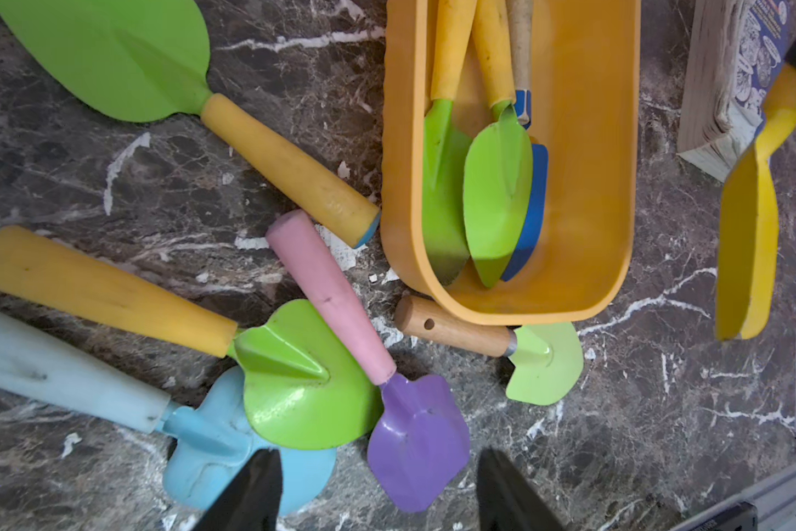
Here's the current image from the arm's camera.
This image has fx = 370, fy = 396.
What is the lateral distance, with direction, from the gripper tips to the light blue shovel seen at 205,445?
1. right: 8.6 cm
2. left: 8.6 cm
2. left: 8.6 cm
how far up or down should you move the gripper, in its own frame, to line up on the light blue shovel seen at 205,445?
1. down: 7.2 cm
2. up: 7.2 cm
1. down: 7.2 cm
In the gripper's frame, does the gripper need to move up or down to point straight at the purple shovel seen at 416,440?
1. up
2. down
2. down
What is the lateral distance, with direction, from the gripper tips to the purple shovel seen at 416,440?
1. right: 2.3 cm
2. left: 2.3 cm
1. right: 2.3 cm
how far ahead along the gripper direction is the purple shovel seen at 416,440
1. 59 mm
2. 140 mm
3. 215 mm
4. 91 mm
4. 91 mm
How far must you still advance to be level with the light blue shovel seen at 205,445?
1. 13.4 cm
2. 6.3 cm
2. 6.3 cm
